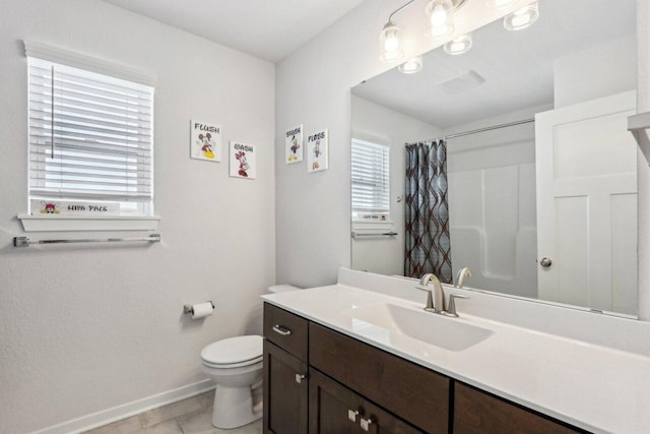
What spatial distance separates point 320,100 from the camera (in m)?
2.17

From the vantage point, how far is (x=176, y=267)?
213 cm

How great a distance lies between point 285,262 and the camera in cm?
251

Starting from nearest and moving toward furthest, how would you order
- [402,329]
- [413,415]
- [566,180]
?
[413,415]
[566,180]
[402,329]

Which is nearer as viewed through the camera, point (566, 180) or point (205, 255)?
point (566, 180)

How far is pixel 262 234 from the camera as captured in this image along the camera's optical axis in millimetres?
2561

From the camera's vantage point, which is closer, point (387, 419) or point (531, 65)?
point (387, 419)

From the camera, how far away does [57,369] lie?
1.74 meters

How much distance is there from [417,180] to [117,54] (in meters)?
1.96

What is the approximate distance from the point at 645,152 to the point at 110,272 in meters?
2.44

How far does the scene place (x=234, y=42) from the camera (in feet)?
7.55

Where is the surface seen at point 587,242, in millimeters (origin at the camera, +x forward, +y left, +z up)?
(1068, -898, -87)

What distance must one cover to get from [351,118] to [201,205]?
1215 millimetres

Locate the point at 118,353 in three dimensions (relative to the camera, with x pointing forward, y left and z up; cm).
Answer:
(192, 127, -84)

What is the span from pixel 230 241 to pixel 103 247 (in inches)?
31.1

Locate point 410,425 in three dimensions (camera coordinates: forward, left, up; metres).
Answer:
(0.93, -0.26, -0.62)

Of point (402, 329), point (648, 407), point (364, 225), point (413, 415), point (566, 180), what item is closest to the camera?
point (648, 407)

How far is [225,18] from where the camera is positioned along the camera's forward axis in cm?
204

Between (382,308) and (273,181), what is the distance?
4.99ft

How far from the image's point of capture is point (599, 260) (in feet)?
3.44

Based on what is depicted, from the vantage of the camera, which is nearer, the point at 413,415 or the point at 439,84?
the point at 413,415

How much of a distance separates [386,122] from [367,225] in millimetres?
610

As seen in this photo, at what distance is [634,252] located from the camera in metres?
0.99
